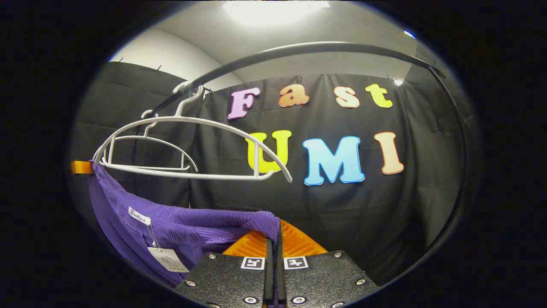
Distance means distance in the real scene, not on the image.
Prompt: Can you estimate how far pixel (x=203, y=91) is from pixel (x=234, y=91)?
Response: about 41.8 centimeters

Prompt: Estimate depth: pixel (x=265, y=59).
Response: about 13.2 centimeters

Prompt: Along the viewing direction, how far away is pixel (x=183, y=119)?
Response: about 17.6 centimeters

